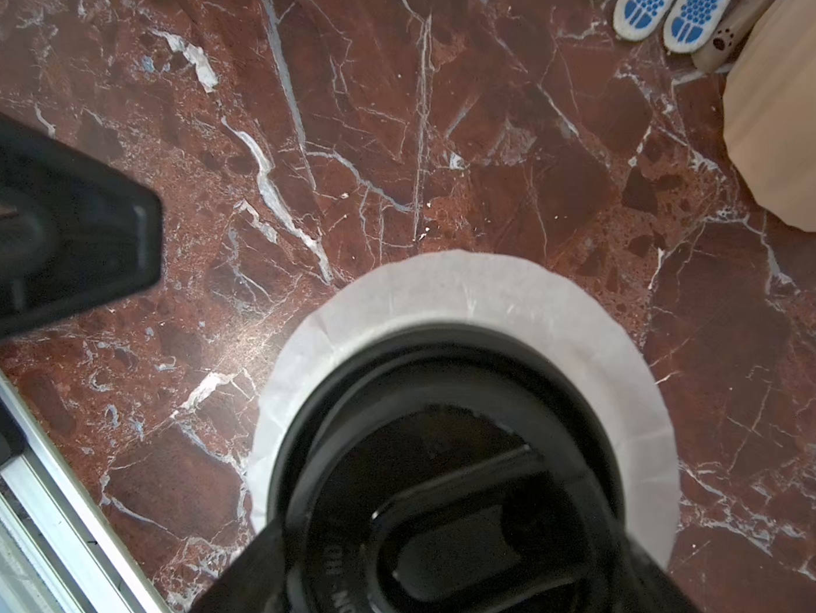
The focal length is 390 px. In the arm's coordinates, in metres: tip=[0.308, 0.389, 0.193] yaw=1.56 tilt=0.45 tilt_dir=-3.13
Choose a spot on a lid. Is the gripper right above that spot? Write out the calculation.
Lid: at (403, 447)
Spot straight below the gripper: (441, 528)
Error right in the picture ≈ -0.008 m
Error up in the picture ≈ 0.022 m
Picture right, in the arm's axes = (cos(yaw), sin(yaw)) = (cos(1.56), sin(1.56)) = (0.011, 1.000)
Picture up, in the arm's axes = (-sin(yaw), cos(yaw)) = (-1.000, 0.011)
Move = error right · picture right + error up · picture up = -0.008 · (0.011, 1.000) + 0.022 · (-1.000, 0.011) = (-0.022, -0.008) m
Goal = tip + move = (0.308, 0.389) + (-0.022, -0.008) = (0.286, 0.381) m
Distance to move = √((-0.022)² + (-0.008)²) = 0.023 m
Lined up (within 0.02 m)? 0.023 ≥ 0.02, so no
